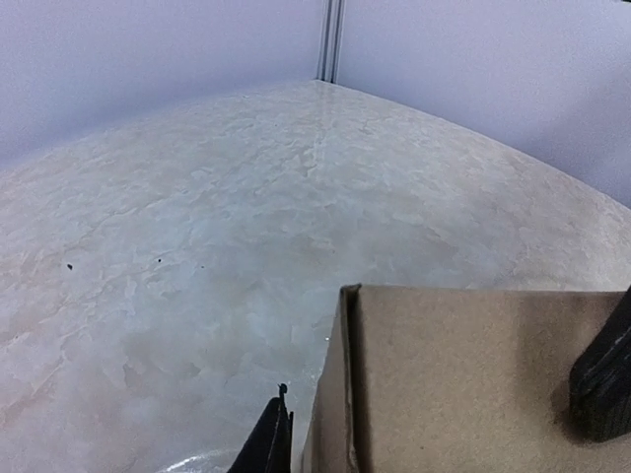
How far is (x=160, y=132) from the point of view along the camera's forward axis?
0.379m

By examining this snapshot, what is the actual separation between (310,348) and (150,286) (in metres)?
0.101

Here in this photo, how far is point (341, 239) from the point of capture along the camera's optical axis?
242 millimetres

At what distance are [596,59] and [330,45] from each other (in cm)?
51.6

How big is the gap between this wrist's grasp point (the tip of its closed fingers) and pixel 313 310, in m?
0.096

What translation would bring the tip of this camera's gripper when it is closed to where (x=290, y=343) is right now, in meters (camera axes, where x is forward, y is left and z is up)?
(0.077, 0.015, -0.003)

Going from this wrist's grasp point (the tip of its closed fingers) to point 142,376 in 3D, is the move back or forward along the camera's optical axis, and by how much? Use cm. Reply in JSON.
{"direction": "forward", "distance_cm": 5.0}

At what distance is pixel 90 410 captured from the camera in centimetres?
12.4

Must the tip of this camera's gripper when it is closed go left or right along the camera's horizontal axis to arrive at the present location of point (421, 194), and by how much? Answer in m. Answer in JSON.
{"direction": "right", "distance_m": 0.094}

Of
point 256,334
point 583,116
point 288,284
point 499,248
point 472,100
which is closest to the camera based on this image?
point 256,334

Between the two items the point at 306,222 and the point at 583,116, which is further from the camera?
the point at 583,116

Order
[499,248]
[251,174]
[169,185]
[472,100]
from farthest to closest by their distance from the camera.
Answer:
[472,100] → [251,174] → [169,185] → [499,248]

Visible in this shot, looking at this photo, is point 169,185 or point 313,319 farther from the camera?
point 169,185

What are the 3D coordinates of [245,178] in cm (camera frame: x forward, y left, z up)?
(30.0, 6.2, 5.1)

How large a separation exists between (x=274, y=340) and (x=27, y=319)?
0.153m

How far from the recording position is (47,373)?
0.132 meters

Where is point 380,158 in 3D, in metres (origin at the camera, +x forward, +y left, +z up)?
(0.359, -0.067, 0.084)

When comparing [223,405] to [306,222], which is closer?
[223,405]

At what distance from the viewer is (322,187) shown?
29.8cm

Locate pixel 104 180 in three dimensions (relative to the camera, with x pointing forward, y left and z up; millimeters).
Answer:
(284, 200, 53)

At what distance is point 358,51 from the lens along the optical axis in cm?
64.4

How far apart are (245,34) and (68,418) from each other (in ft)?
1.913

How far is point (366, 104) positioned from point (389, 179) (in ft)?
0.850

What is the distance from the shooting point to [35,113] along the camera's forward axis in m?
0.319

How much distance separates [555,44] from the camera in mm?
389

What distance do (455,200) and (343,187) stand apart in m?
0.105

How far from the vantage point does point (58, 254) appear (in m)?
0.201
